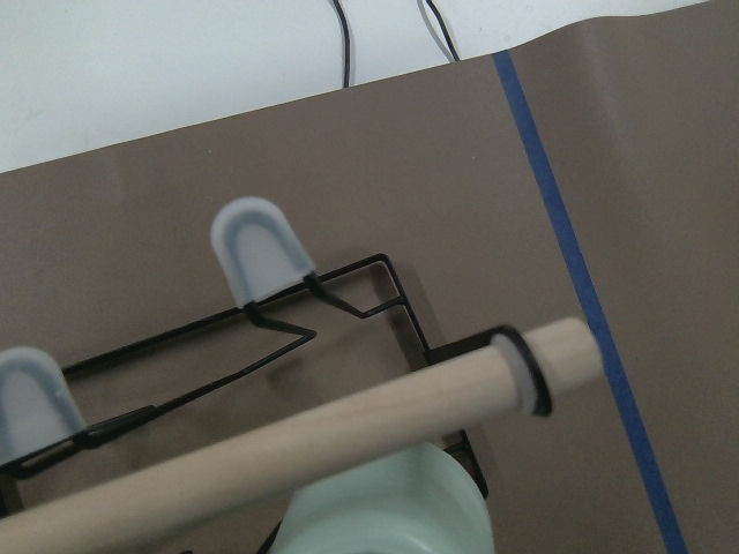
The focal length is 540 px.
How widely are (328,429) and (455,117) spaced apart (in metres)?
0.247

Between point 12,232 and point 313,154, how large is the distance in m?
0.172

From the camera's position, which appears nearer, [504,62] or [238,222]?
[238,222]

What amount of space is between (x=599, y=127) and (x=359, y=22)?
8.91 inches

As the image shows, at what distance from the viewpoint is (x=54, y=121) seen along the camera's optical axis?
41.7 cm

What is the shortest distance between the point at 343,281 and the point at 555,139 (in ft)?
0.484

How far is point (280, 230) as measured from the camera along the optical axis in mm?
134

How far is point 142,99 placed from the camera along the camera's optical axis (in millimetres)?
421

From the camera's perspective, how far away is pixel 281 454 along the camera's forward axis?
0.104 meters

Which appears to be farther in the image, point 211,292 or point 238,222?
point 211,292

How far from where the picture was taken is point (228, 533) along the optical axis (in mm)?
266

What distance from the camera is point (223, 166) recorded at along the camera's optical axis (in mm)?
304

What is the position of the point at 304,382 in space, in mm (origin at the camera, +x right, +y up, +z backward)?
(-34, -54, -281)

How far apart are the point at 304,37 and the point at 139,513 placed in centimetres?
41.0

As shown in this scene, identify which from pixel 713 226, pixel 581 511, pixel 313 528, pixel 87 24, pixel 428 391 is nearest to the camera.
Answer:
pixel 428 391

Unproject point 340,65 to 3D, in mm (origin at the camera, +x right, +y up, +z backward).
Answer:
(-24, 172, -430)

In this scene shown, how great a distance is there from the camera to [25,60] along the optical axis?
0.426m

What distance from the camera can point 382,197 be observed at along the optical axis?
30.2cm

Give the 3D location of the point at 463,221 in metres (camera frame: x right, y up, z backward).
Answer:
(0.053, 0.033, -0.300)

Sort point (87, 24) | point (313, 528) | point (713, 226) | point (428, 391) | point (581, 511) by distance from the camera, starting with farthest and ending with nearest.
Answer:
1. point (87, 24)
2. point (713, 226)
3. point (581, 511)
4. point (313, 528)
5. point (428, 391)

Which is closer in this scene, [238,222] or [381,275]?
[238,222]

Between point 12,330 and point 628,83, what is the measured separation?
0.374 metres

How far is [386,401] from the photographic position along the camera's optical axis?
106 millimetres
